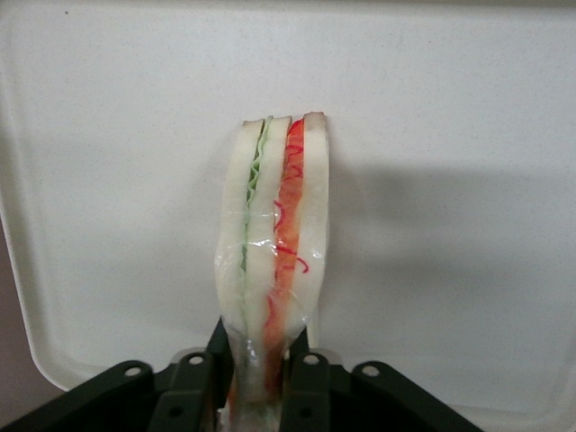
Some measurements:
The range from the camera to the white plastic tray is 0.209 metres.
